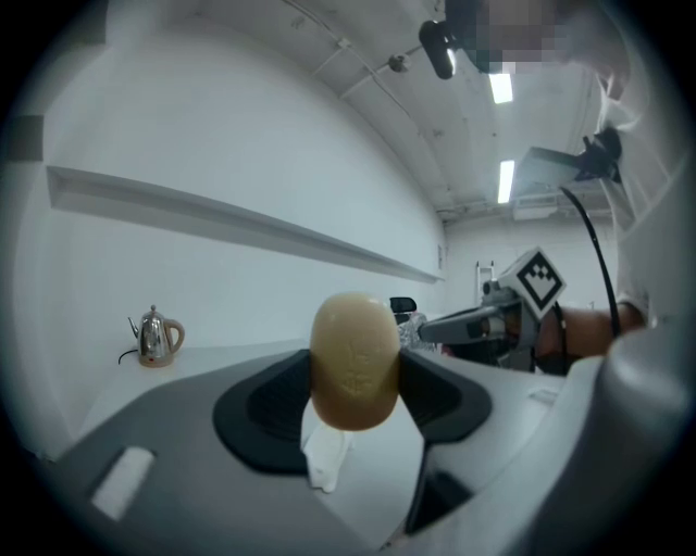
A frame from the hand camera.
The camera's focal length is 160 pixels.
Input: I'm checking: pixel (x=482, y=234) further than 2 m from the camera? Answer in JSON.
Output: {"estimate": true}
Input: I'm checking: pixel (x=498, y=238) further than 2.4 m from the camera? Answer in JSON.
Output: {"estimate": true}
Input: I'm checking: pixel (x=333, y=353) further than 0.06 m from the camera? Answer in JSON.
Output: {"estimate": true}
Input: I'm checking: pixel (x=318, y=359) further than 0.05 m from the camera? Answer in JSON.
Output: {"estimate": true}
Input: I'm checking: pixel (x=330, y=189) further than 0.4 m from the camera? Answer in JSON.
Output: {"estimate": true}
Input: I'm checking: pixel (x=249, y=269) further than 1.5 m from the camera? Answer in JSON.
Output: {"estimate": false}
